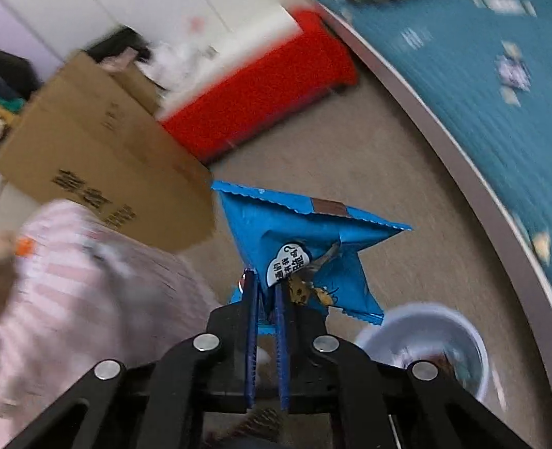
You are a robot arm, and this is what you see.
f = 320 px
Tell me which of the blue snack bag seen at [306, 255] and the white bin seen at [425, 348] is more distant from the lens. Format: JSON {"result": "white bin"}
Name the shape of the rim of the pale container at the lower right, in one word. Round
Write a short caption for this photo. A gripper's-eye view of a cluttered room, with a cardboard box on the left and a teal surface on the right.
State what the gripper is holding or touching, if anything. The gripper is holding a crumpled, shiny blue wrapper or bag.
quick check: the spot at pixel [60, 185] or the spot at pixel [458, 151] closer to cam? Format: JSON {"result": "spot at pixel [458, 151]"}
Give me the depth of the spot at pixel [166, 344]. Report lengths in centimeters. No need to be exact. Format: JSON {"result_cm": 24}
